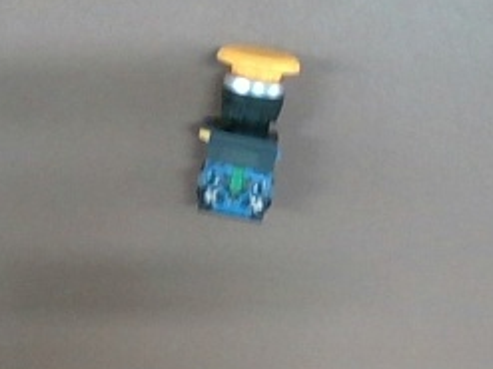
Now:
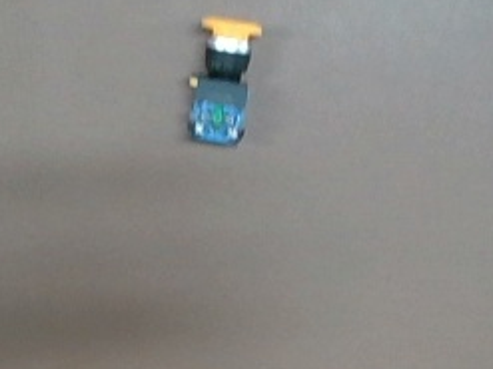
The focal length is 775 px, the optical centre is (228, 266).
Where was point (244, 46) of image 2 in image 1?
[275, 89]
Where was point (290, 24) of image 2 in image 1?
[338, 55]
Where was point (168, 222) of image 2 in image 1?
[169, 306]
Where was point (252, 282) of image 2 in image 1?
out of view
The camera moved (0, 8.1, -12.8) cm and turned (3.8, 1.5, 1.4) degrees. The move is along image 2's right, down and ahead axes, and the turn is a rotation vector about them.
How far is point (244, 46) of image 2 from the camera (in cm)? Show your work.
Same point in image 1: (275, 89)
Lens distortion: small
Without the rotation = (275, 89) rotated by (-3.8, -1.5, -1.4) degrees = (251, 142)
Parallax in y = 142 - 46 = 96 px
Pixels from centre = 142 - 266 = -124 px
Depth = (focal length * move down - pixels from centre * move ahead) / parallax = (775 * 8.1 - (-124) * (-12.8)) / 96 = (6277.5 - 1587.2) / 96 = 4690.3 / 96 = 48.9 cm
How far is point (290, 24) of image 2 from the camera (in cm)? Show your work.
Same point in image 1: (338, 55)
Lens distortion: small
Without the rotation = (338, 55) rotated by (-3.8, -1.5, -1.4) degrees = (311, 108)
Parallax in y = 108 - 24 = 84 px
Pixels from centre = 108 - 266 = -158 px
Depth = (focal length * move down - pixels from centre * move ahead) / parallax = (775 * 8.1 - (-158) * (-12.8)) / 84 = (6277.5 - 2022.4) / 84 = 4255.1 / 84 = 50.7 cm
